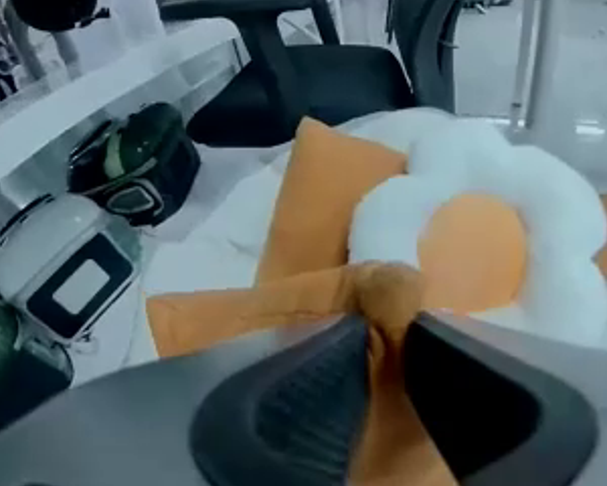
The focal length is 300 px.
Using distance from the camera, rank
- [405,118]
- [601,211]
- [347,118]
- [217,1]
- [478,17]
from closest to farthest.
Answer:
1. [601,211]
2. [217,1]
3. [405,118]
4. [347,118]
5. [478,17]

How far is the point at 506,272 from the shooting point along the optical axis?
27.9cm

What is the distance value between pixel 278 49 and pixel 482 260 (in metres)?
0.412

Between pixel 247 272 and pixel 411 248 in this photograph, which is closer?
pixel 411 248

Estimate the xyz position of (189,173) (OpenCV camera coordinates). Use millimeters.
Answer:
(-366, -206, 965)

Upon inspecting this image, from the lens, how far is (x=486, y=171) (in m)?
0.303

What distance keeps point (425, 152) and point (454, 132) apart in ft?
0.147

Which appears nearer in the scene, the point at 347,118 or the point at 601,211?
the point at 601,211

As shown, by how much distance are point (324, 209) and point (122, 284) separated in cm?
58.9

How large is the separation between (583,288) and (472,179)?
172 mm

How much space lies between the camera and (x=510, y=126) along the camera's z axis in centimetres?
105.9

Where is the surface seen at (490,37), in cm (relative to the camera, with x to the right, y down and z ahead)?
(152.4, -169.3, 184.4)

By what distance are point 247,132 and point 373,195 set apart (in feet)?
1.141

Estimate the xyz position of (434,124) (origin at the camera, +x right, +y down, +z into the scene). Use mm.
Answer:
(209, -189, 439)

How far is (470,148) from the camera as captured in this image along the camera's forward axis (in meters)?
0.310

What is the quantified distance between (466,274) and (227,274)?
1.230 ft

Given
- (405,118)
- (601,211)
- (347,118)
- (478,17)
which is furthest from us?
(478,17)

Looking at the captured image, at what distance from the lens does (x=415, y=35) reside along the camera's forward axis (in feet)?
1.334

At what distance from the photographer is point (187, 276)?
1.729 ft

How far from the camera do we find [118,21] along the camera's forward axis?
7.484ft

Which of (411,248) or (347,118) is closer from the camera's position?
(411,248)

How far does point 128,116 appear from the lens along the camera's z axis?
813 mm

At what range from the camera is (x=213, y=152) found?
3.585 feet
